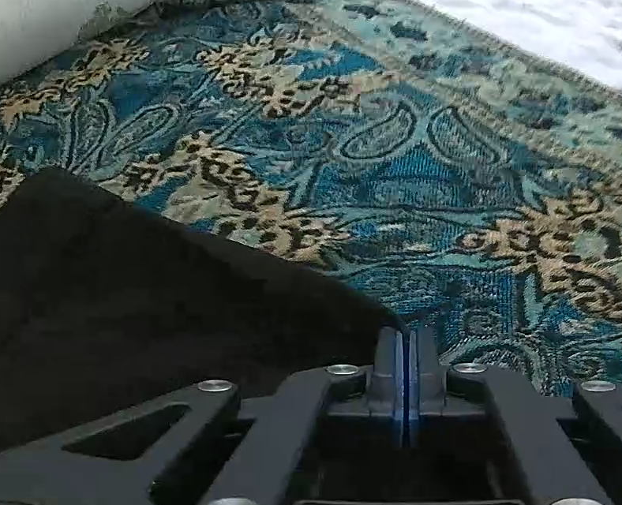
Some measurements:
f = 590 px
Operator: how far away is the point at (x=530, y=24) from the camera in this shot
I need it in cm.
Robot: 35.3 cm
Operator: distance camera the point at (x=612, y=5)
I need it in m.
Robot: 0.379 m
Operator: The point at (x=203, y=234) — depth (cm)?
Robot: 21.8 cm
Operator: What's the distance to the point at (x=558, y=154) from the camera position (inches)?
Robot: 9.6 in
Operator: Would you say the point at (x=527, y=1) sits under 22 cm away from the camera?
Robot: No
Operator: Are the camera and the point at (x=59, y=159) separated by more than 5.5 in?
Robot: Yes
